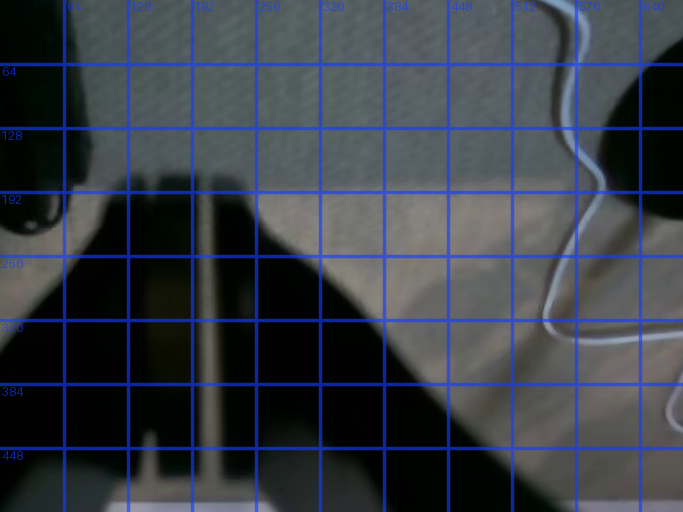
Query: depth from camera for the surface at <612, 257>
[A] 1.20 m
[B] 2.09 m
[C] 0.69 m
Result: C
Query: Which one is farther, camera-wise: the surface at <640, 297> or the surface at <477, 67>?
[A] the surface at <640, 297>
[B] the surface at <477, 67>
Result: A
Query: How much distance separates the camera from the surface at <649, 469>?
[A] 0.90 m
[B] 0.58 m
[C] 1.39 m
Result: A
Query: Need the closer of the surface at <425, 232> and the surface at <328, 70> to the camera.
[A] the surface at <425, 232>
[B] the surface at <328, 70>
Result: B
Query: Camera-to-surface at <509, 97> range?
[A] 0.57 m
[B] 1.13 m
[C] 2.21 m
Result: A
